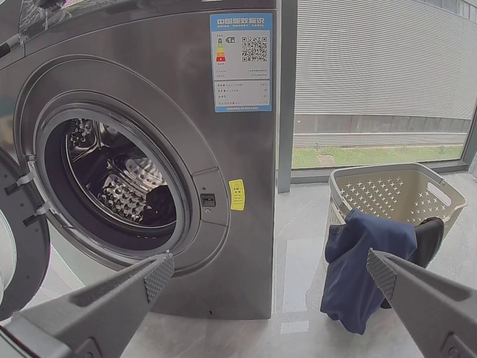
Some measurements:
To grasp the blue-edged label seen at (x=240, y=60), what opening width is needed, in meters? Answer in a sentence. To fit around the blue-edged label seen at (x=240, y=60), the fingers should spread 0.066 m.
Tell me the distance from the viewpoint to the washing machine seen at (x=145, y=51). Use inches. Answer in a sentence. Measured from the camera, the washing machine seen at (x=145, y=51) is 7.9 in away.
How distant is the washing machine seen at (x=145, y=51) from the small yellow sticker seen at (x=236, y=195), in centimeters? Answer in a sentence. The segment joining the small yellow sticker seen at (x=236, y=195) and the washing machine seen at (x=145, y=51) has a length of 21.7 cm.
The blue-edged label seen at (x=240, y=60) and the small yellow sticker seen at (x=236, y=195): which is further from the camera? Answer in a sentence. Depth comparison of the blue-edged label seen at (x=240, y=60) and the small yellow sticker seen at (x=236, y=195): the farther is the small yellow sticker.
